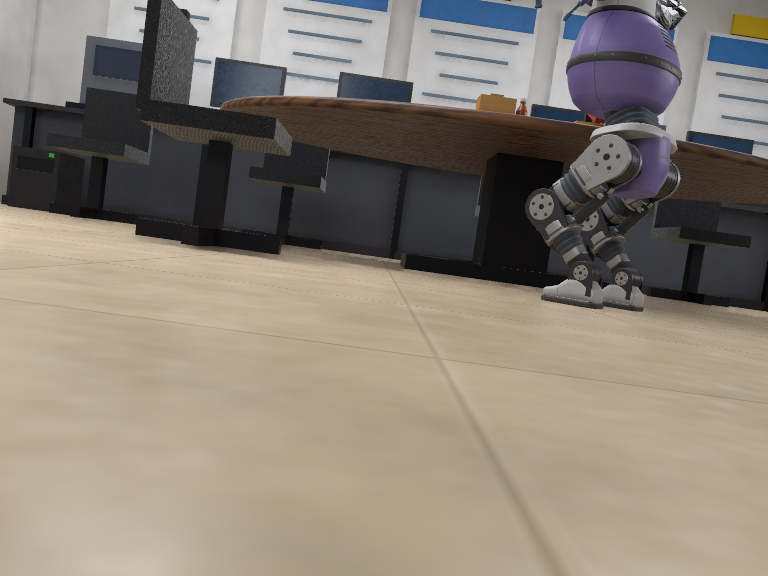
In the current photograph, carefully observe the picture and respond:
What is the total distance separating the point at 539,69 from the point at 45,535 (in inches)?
284.15

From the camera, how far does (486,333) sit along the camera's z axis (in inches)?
39.26

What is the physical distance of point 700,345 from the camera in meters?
1.322

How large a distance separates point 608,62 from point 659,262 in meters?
4.074

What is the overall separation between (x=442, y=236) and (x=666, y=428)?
5.283 m

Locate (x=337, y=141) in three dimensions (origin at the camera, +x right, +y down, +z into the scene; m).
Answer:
(-0.282, -0.888, 4.018)

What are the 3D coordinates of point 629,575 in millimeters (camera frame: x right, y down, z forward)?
(93, 108, 250)

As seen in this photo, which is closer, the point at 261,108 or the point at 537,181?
the point at 261,108

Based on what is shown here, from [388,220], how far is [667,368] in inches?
193.69

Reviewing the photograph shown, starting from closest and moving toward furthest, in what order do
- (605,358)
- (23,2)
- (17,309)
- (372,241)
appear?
1. (17,309)
2. (605,358)
3. (372,241)
4. (23,2)

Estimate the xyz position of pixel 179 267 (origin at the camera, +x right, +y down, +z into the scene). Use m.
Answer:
(-0.443, -0.044, 1.436)

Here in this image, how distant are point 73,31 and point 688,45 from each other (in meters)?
6.294

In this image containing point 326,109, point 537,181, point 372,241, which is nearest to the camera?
point 326,109

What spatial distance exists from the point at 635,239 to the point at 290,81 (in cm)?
368.4

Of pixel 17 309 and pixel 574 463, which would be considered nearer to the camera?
pixel 574 463

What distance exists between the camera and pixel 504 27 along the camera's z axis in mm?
6712

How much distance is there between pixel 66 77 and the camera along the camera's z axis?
6756 mm

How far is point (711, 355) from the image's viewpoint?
1148 mm

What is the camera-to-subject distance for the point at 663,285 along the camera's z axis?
5.822m

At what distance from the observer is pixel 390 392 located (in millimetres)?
504

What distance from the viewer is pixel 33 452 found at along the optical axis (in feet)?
0.944

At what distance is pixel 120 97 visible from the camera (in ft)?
15.412

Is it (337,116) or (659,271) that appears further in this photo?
(659,271)
